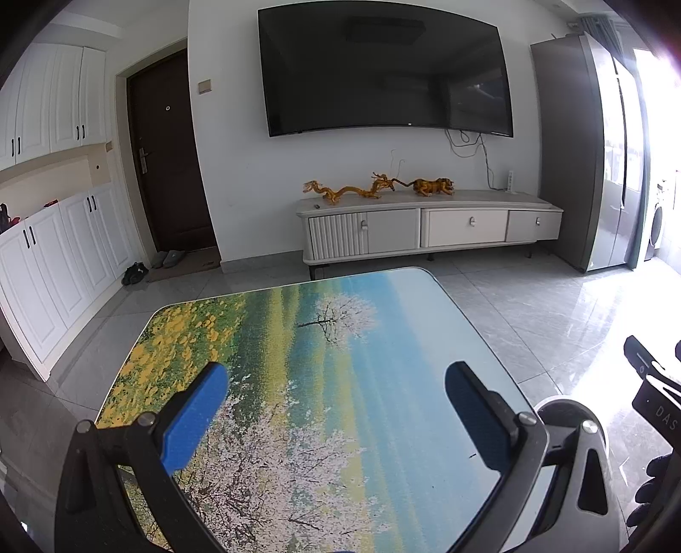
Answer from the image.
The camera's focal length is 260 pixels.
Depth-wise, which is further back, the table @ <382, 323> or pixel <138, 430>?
The table @ <382, 323> is farther.
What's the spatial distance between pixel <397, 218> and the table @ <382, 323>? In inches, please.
Just about 41.0 in.
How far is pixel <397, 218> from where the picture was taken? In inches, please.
The camera is 51.5 in from pixel <397, 218>.
